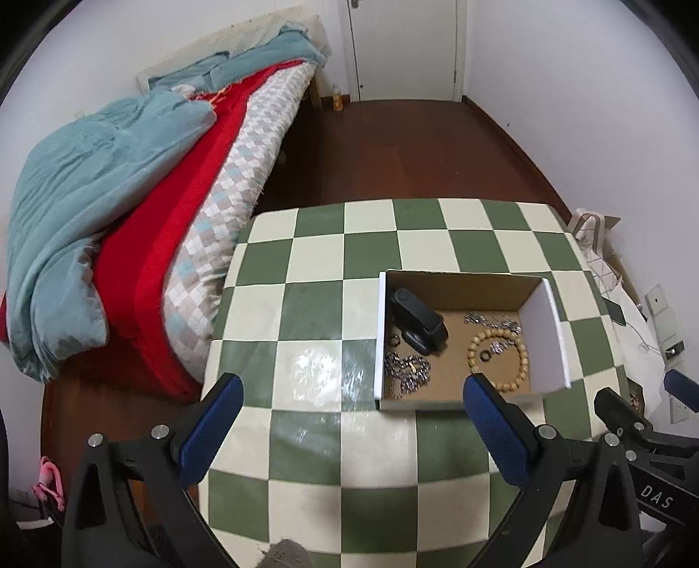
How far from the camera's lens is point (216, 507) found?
0.20m

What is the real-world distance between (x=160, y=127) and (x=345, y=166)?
3.040ft

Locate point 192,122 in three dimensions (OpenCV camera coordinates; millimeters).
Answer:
(-435, -475, 520)

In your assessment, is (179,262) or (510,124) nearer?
(179,262)

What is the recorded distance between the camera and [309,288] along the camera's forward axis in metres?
0.34

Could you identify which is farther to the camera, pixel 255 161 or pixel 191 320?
pixel 255 161

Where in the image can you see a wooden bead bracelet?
(522, 356)

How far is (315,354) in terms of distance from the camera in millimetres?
290

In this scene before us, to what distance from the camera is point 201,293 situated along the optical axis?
1.146ft

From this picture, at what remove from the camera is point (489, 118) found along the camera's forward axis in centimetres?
138.2

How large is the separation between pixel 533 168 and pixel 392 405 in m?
1.48

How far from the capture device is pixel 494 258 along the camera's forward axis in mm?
332

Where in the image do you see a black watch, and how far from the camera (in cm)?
(417, 315), 24.6 cm

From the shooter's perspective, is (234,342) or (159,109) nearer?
(234,342)

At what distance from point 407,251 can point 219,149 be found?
0.52 metres

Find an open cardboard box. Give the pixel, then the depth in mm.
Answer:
(379, 341), 216 mm

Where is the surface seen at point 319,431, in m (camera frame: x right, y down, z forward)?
(-0.033, 0.136, 0.247)

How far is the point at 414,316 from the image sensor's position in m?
0.25

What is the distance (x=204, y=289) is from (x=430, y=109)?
2.06 metres

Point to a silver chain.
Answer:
[409,372]

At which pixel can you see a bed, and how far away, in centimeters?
(144,210), 40.6 centimeters

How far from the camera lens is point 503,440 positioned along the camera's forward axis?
70 millimetres

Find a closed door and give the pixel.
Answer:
[406,48]
